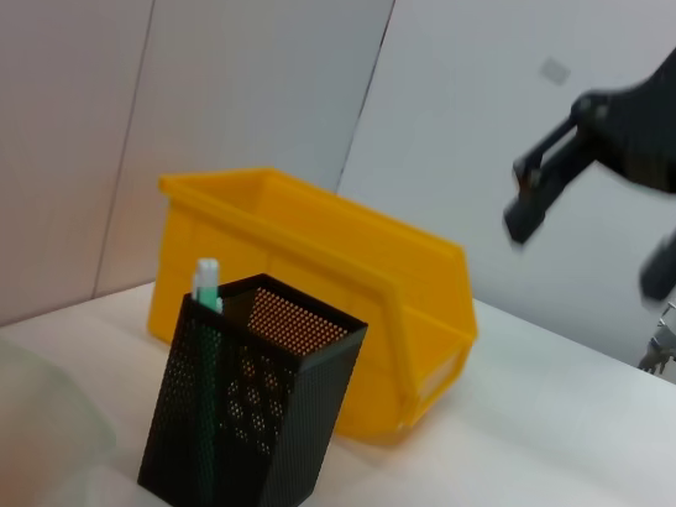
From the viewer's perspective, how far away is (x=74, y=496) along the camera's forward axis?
0.296m

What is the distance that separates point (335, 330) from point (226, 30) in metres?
0.308

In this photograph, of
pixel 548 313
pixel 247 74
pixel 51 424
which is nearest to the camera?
pixel 51 424

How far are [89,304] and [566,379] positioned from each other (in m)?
0.434

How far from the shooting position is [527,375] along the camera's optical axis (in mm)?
694

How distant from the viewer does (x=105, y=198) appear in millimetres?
552

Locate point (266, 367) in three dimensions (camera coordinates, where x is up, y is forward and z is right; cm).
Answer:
(-5.3, 34.7, -3.3)

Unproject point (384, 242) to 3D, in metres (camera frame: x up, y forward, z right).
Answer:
(0.008, 0.582, 0.036)

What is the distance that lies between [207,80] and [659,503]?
0.466 metres

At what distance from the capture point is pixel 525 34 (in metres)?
0.825

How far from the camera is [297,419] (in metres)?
0.361

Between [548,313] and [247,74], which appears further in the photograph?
[548,313]

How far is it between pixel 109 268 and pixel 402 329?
0.260 m

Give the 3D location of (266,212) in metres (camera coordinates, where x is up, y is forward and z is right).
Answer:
(0.034, 0.622, -0.059)

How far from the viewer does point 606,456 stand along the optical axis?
1.908 feet

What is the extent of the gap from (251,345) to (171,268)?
19.4 cm

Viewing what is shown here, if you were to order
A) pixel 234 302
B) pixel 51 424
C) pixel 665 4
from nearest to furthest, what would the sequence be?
pixel 51 424 < pixel 234 302 < pixel 665 4

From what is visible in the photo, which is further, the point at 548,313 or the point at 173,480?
the point at 548,313

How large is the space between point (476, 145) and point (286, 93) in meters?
0.253

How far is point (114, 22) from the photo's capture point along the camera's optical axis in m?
0.495

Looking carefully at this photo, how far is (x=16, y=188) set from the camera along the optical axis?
18.70 inches

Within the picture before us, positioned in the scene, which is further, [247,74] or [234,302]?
[247,74]

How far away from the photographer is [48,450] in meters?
0.345
